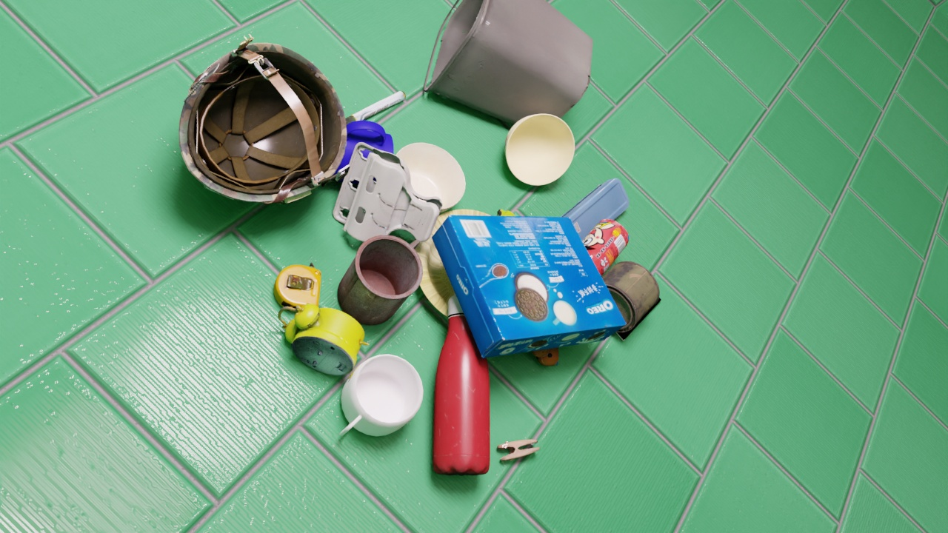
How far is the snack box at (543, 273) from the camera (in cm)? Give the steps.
Opposite edges: (432, 238), (624, 324)
Physical size across the view ≈ 29.6 cm
Size in pixels = √((624 − 432)² + (324 − 238)²) = 210 px
Focal length ≈ 680 px
Distance = focal length × physical size / size in pixels = 680 × 29.6 / 210 = 95.8 cm
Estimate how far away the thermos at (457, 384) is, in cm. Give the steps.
Opposite edges: (454, 295), (454, 473)
Physical size across the view ≈ 23.6 cm
Size in pixels = 473 − 295 = 178 px
Distance = focal length × physical size / size in pixels = 680 × 23.6 / 178 = 90.2 cm
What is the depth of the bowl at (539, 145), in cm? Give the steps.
Opposite edges: (539, 113), (539, 186)
Physical size across the view ≈ 12.2 cm
Size in pixels = 186 − 113 = 73 px
Distance = focal length × physical size / size in pixels = 680 × 12.2 / 73 = 113.6 cm
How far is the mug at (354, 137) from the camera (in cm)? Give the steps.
Opposite edges: (335, 179), (390, 134)
Physical size across the view ≈ 10.2 cm
Size in pixels = √((390 − 335)² + (179 − 134)²) = 71 px
Distance = focal length × physical size / size in pixels = 680 × 10.2 / 71 = 97.7 cm
